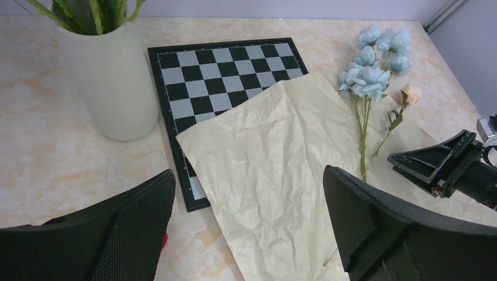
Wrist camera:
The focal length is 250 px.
(1) Measuring the white vase near column 104, row 58's sideways offset from the gripper along the camera's right-to-left axis, is it negative or positive?
Solution: positive
(2) To get closer to the white vase near column 104, row 58, which way should the gripper slide sideways in the camera's view, left or right?
Solution: left
